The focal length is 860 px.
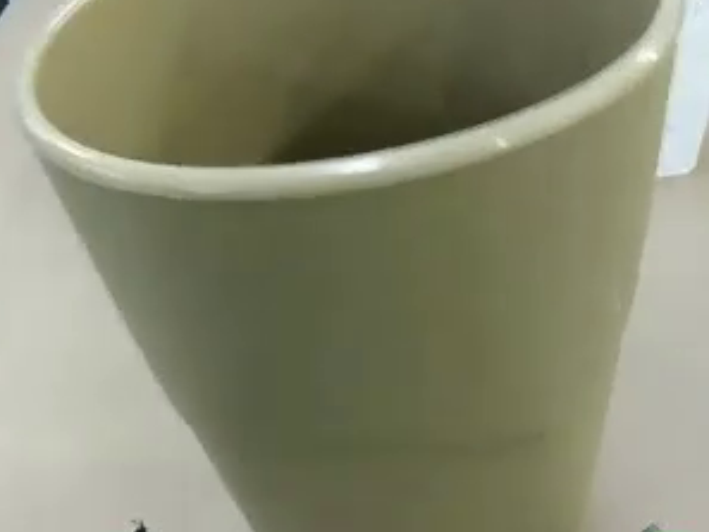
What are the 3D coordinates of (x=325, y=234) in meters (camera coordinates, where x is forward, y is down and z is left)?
(0.081, -0.003, 0.003)

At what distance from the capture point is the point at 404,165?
0.077 metres

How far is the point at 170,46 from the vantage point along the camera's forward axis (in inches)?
5.42

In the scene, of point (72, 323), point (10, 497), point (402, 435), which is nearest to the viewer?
point (402, 435)

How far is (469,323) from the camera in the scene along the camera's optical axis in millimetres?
92

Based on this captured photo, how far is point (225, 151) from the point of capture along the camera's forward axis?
0.152 m

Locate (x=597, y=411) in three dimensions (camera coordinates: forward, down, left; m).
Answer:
(0.126, 0.022, -0.037)

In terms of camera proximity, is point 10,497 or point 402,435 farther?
point 10,497

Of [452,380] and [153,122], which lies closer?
[452,380]

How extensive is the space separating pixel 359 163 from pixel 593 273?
36 mm

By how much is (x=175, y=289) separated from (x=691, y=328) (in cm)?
21.2

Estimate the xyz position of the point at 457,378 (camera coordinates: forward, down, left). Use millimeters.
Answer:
(98, 13, -12)

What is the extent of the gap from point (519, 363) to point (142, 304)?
4.5 cm

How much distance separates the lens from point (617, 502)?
0.220m

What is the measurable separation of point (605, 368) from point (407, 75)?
2.70 inches

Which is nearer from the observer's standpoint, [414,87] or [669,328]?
[414,87]

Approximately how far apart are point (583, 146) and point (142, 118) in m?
0.077

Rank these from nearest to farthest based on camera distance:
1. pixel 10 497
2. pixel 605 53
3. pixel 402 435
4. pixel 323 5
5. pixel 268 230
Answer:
1. pixel 268 230
2. pixel 402 435
3. pixel 605 53
4. pixel 323 5
5. pixel 10 497

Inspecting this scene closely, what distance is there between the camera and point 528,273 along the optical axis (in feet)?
0.298

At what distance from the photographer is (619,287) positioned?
10.7cm

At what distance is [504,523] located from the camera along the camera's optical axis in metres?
0.127

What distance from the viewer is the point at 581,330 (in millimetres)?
104

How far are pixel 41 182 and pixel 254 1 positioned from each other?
0.904ft
